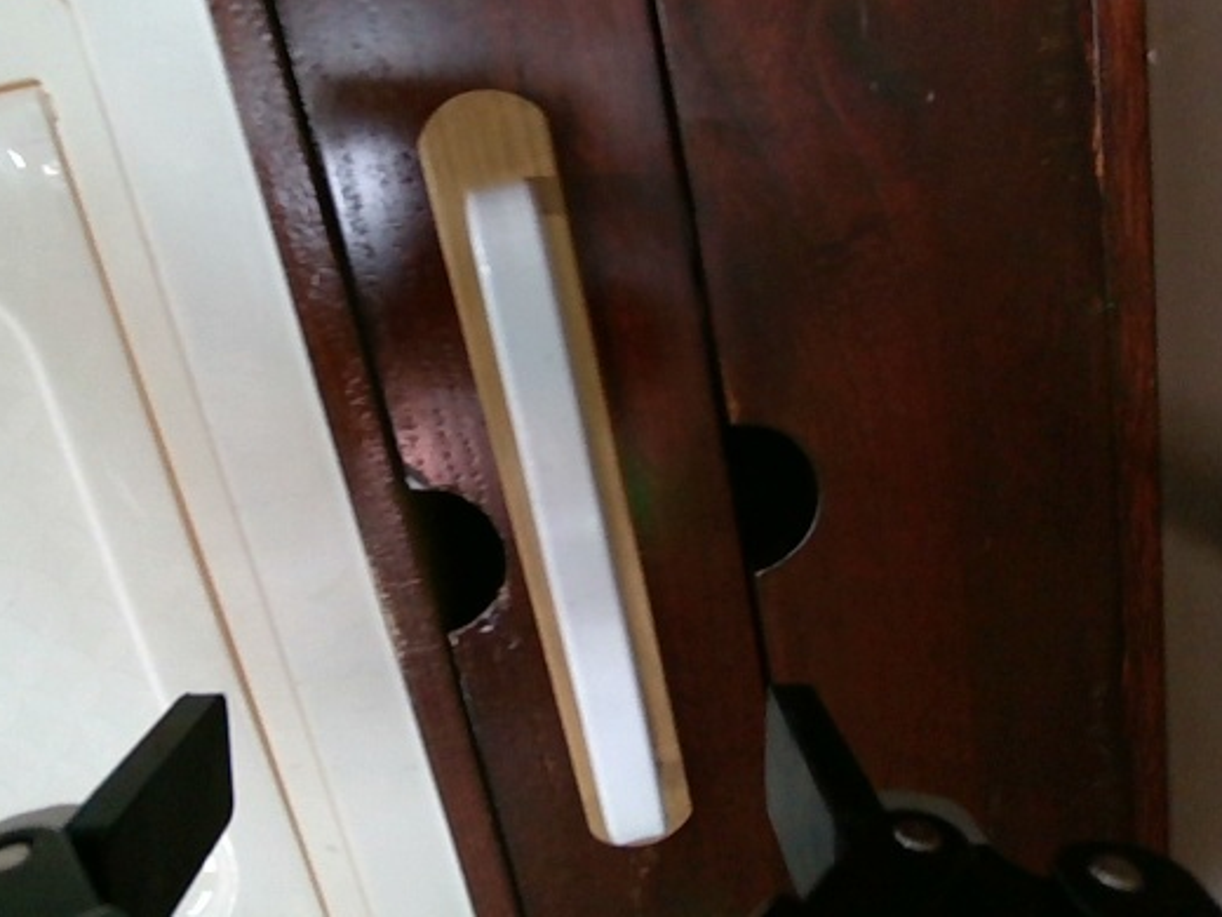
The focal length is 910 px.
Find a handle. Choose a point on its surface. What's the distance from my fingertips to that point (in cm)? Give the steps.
Where the fingertips would meet: at (491, 658), depth ≈ 16.3 cm
Handle: at (558, 494), depth ≈ 19.4 cm
Forward = object depth - fingertip depth = 19.4 - 16.3 = 3.1 cm
Right of the fingertips ≈ 1.2 cm
Down from the fingertips ≈ -2.5 cm
Straight-line distance = √(forward² + right² + down²) = √(3.1² + 1.2² + (-2.5)²) = 4.2 cm
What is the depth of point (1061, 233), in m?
0.220
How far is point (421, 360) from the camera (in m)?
0.218
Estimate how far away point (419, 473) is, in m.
0.226
